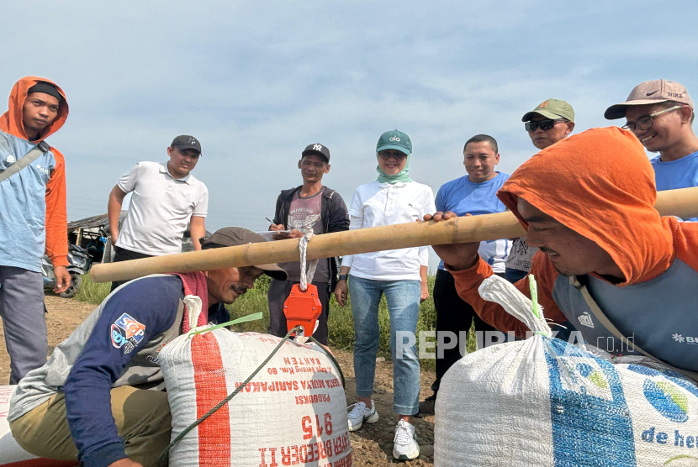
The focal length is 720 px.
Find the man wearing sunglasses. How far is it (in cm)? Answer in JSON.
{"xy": [542, 138], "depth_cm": 319.3}
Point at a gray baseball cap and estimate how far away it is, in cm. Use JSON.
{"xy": [241, 240], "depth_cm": 237.6}
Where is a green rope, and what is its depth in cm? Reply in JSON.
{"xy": [230, 323], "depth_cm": 202.7}
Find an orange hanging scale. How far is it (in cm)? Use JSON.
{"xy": [303, 308], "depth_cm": 198.9}
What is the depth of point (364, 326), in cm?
338.8
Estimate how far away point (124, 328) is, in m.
1.935
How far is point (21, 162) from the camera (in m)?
3.203
